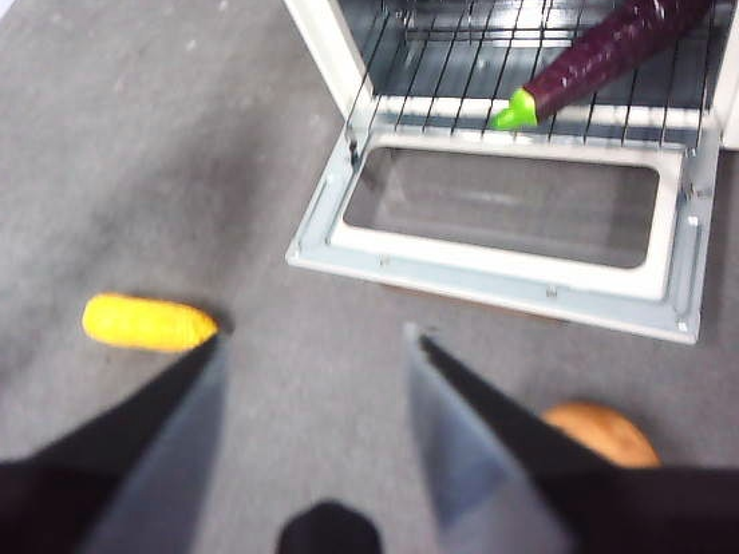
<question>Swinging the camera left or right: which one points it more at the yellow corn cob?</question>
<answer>Left.</answer>
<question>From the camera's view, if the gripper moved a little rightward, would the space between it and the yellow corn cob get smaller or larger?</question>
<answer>Larger.</answer>
